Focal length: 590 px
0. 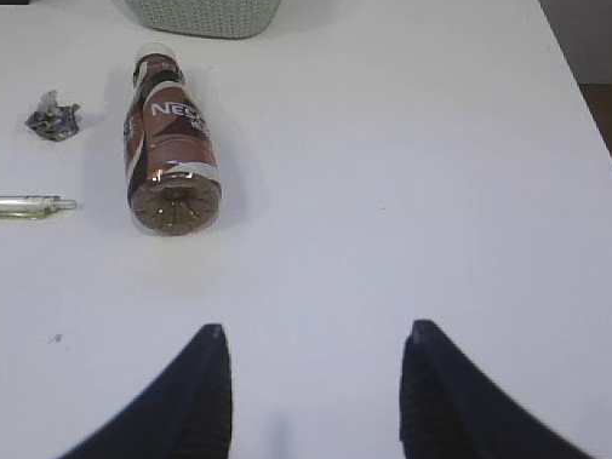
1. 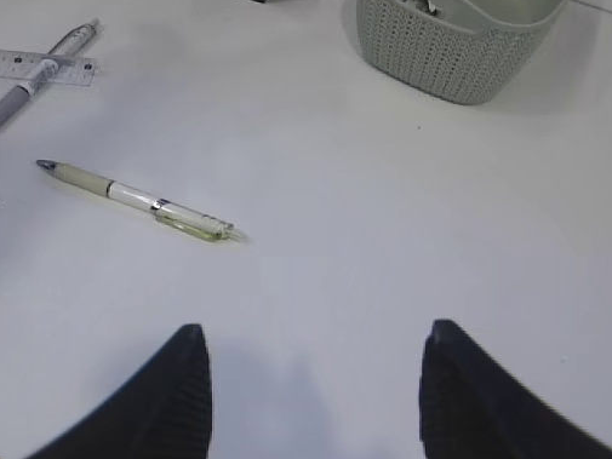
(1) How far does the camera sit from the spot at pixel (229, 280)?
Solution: The spot at pixel (229, 280) has a depth from the camera of 37.4 centimeters.
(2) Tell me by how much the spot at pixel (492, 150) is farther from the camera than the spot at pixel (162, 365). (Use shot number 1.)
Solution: Along the optical axis, the spot at pixel (492, 150) is offset behind the spot at pixel (162, 365) by 36.1 centimeters.
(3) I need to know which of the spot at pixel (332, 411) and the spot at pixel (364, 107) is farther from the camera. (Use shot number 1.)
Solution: Ranking the spot at pixel (332, 411) and the spot at pixel (364, 107) by depth, the farther comes out as the spot at pixel (364, 107).
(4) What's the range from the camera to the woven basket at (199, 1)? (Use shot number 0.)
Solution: The z-distance from the camera to the woven basket at (199, 1) is 49.4 centimeters.
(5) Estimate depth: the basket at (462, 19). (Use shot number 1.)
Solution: The depth of the basket at (462, 19) is 41.3 centimeters.
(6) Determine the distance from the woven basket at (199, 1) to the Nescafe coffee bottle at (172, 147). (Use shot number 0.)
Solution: Taking depth into account, the woven basket at (199, 1) and the Nescafe coffee bottle at (172, 147) are 18.6 centimeters apart.
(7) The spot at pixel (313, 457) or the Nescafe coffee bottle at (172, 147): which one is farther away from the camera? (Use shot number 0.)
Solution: Between the spot at pixel (313, 457) and the Nescafe coffee bottle at (172, 147), the object deeper in the scene is the Nescafe coffee bottle at (172, 147).
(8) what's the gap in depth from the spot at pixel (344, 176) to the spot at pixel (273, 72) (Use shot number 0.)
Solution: The distance from the camera to the spot at pixel (273, 72) minus the distance to the spot at pixel (344, 176) comes out to 7.1 centimeters.
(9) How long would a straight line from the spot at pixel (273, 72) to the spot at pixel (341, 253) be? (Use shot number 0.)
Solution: The distance of the spot at pixel (273, 72) from the spot at pixel (341, 253) is about 19.7 centimeters.
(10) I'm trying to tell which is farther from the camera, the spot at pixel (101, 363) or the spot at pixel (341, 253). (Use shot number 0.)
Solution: Of the spot at pixel (101, 363) and the spot at pixel (341, 253), the more distant from the viewpoint is the spot at pixel (341, 253).
